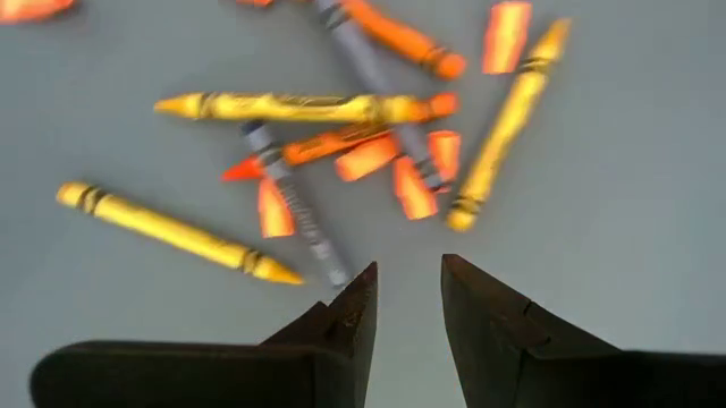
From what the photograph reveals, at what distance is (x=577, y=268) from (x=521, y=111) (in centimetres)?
8.4

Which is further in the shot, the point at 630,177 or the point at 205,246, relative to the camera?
the point at 630,177

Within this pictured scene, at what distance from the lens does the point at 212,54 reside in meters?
0.135

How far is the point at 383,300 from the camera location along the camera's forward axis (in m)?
0.165

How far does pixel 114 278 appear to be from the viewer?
14.6cm

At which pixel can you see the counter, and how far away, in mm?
(635,204), 174 mm

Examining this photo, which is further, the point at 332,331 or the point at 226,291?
the point at 226,291

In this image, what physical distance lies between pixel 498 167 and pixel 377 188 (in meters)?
0.055

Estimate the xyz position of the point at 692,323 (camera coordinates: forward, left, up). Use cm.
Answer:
(19.4, -17.4, -6.2)

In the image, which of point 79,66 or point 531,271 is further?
point 531,271

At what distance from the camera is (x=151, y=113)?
0.136 m

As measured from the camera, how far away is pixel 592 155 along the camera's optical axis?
16.6cm

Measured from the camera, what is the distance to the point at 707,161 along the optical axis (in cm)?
17.5

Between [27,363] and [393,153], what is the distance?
0.170m

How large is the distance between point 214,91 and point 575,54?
5.86 inches

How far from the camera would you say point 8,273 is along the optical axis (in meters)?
0.140

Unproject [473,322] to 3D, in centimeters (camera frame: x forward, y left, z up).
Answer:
(7.7, -2.3, -2.4)

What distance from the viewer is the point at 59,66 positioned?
0.129 metres
